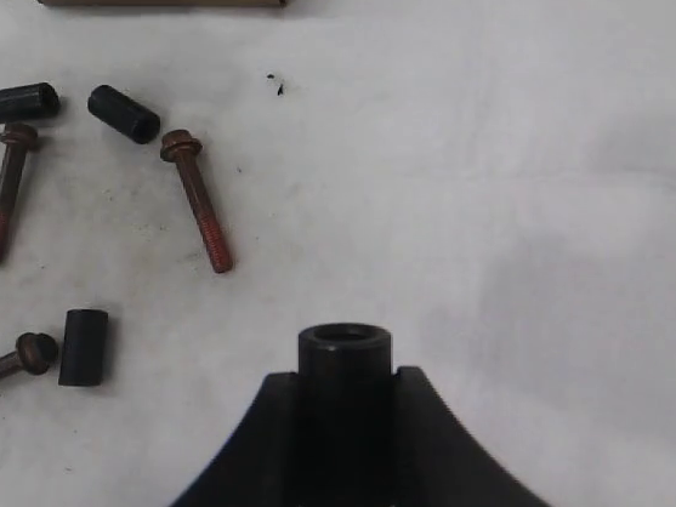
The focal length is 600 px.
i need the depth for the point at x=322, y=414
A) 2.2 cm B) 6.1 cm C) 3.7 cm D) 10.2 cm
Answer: D
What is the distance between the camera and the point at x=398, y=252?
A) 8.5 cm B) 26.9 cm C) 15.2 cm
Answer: B
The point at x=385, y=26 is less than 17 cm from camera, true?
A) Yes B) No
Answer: B
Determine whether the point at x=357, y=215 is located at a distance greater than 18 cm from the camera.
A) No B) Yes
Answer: B
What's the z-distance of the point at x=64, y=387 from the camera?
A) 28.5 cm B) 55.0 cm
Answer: A
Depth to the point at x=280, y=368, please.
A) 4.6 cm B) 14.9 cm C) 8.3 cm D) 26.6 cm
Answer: D
